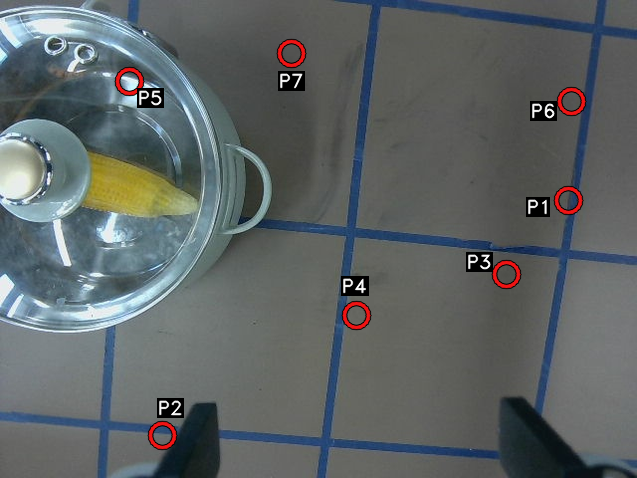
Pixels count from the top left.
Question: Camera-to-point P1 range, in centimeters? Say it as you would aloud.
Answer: Forty-nine centimetres

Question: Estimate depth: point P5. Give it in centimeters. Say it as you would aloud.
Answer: Thirty-nine centimetres

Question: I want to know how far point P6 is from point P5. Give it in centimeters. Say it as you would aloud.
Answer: Forty-three centimetres

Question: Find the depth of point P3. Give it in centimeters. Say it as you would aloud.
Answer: Fifty centimetres

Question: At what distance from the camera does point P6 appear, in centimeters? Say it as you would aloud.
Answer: Forty-eight centimetres

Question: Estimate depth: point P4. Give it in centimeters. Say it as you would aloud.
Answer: Fifty centimetres

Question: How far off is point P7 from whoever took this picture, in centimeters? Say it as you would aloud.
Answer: Forty-seven centimetres

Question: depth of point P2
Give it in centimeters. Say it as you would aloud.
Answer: Fifty centimetres

